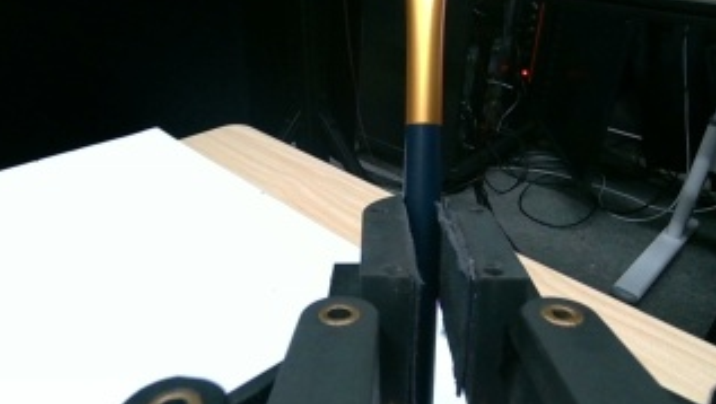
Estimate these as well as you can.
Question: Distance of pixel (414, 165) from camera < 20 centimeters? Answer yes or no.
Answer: Yes

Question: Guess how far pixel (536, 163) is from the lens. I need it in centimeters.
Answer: Around 189.6 centimeters.

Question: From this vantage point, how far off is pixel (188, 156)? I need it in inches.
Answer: Close to 19.6 inches.

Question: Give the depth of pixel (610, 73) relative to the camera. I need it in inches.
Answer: Approximately 64.3 inches.

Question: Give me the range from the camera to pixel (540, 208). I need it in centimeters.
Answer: The camera is 162.2 centimeters from pixel (540, 208).

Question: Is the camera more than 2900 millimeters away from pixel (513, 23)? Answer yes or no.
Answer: No

